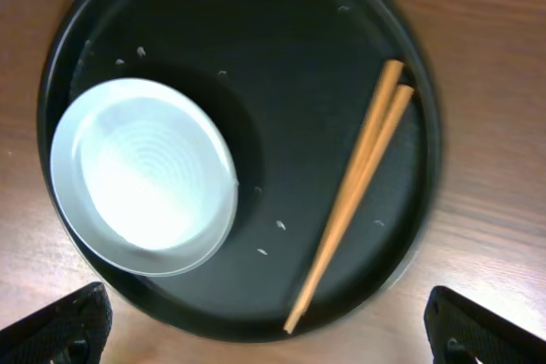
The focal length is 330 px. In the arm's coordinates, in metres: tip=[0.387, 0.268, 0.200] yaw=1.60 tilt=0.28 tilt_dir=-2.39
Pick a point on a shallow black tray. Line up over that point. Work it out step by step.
Shallow black tray: at (273, 61)
Where the gripper would land: (308, 171)
Error right in the image ≈ -0.032 m
Error up in the image ≈ 0.094 m
Image right, in the arm's axes = (cos(yaw), sin(yaw)) = (cos(1.60), sin(1.60)) = (-0.029, 1.000)
Image up, in the arm's axes = (-sin(yaw), cos(yaw)) = (-1.000, -0.029)
Move = error right × image right + error up × image up = -0.032 × (-0.029, 1.000) + 0.094 × (-1.000, -0.029) = (-0.093, -0.035) m
New position = tip + move = (0.387, 0.268) + (-0.093, -0.035) = (0.294, 0.233) m
Distance to move = √((-0.093)² + (-0.035)²) = 0.099 m
Already lined up (within 0.02 m)? 0.099 ≥ 0.02, so no
